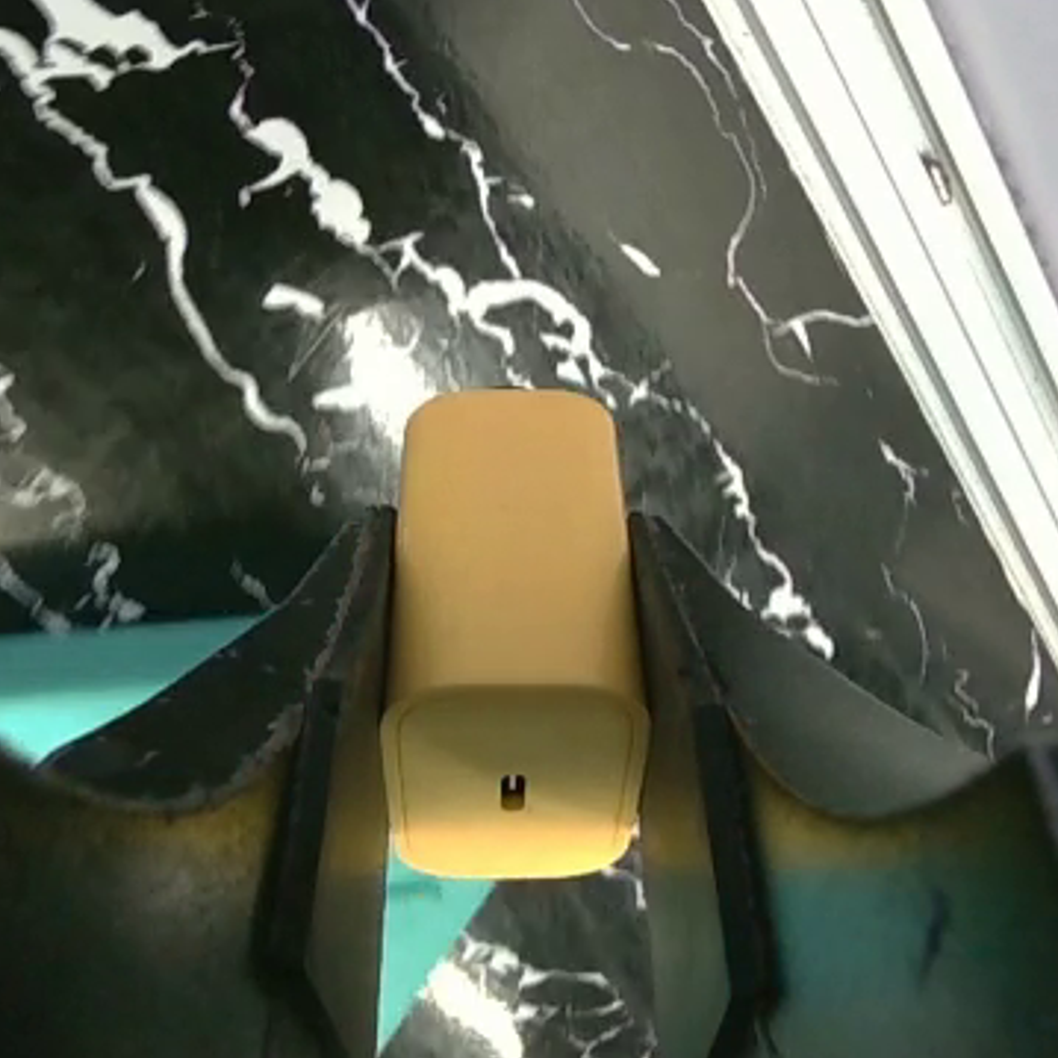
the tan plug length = 0.056 metres
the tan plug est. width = 0.026 metres
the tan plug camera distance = 0.123 metres
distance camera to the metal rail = 0.227 metres
